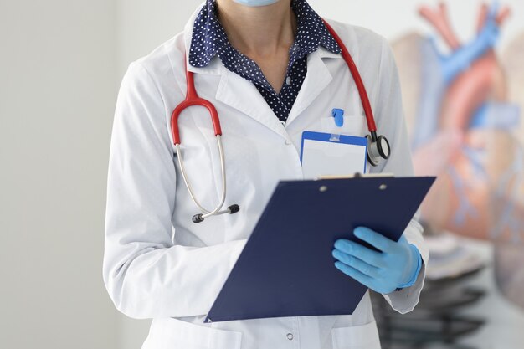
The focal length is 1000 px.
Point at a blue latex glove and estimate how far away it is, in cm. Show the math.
Position in the image: (378, 263)
Opposite edges: (333, 250), (419, 271)
Size in the image = √((419 - 333)² + (271 - 250)²) = 89 px
Physical size ≈ 12.7 cm
Depth = focal length × physical size / size in the image = 1000 × 12.7 / 89 = 142.7 cm
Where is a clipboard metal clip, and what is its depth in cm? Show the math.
Position in the image: (357, 176)
Opposite edges: (315, 178), (394, 175)
Size in the image = √((394 - 315)² + (178 - 175)²) = 79 px
Physical size ≈ 10.2 cm
Depth = focal length × physical size / size in the image = 1000 × 10.2 / 79 = 129.1 cm
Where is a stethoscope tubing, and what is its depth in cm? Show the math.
Position in the image: (357, 82)
Opposite edges: (325, 19), (376, 140)
Size in the image = √((376 - 325)² + (140 - 19)²) = 131 px
Physical size ≈ 21.2 cm
Depth = focal length × physical size / size in the image = 1000 × 21.2 / 131 = 161.8 cm
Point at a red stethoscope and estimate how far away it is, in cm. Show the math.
Position in the image: (192, 100)
Opposite edges: (177, 152), (370, 107)
Size in the image = √((370 - 177)² + (152 - 107)²) = 198 px
Physical size ≈ 31.1 cm
Depth = focal length × physical size / size in the image = 1000 × 31.1 / 198 = 157.1 cm
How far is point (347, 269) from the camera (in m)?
1.41
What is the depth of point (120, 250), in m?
1.54
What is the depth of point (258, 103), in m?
1.57
